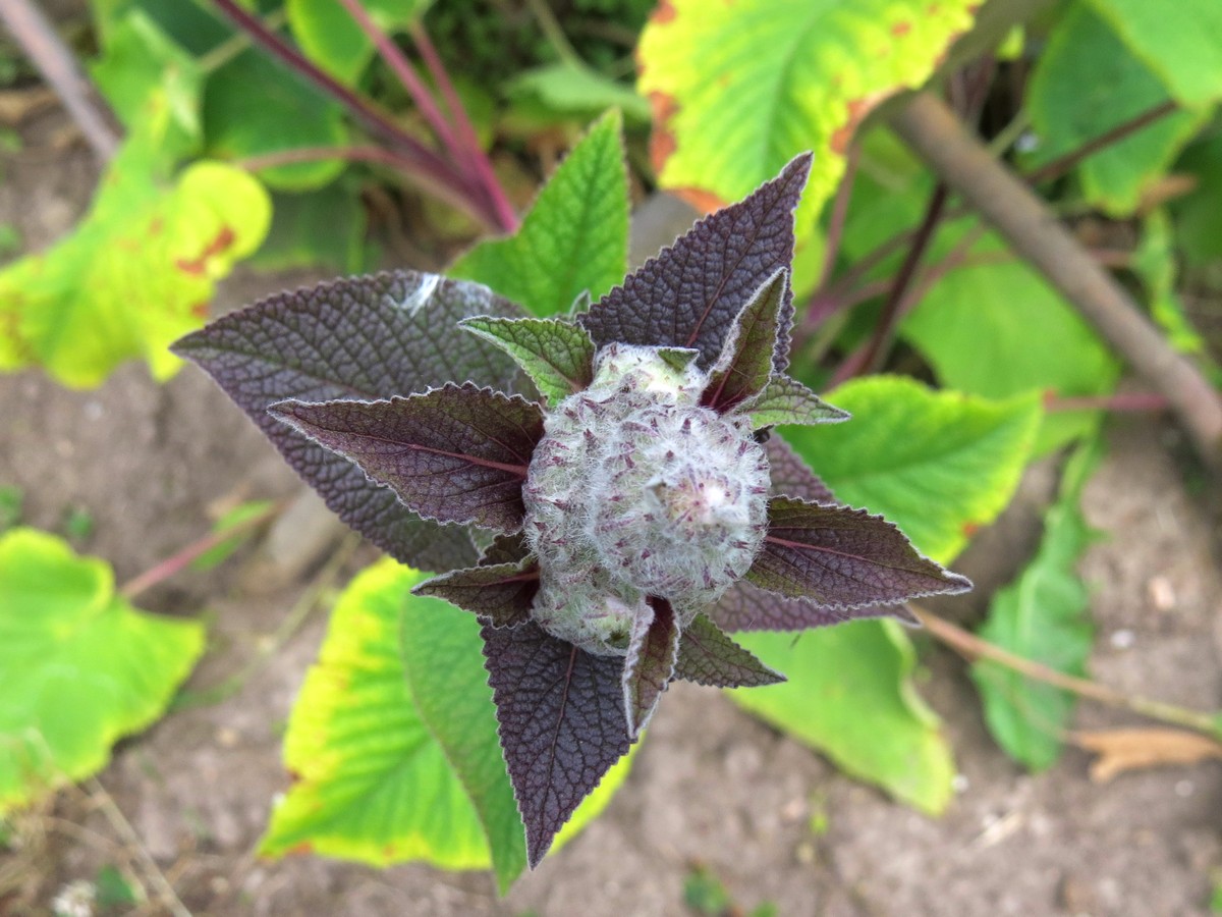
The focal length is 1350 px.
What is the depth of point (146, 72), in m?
0.50
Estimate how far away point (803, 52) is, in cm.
33.1
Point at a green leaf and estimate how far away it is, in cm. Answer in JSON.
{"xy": [403, 740], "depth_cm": 35.2}
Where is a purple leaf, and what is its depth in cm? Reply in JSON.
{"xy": [362, 368], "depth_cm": 25.5}
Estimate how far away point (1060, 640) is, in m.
0.51
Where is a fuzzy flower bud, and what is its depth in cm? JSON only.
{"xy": [641, 499], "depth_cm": 20.6}
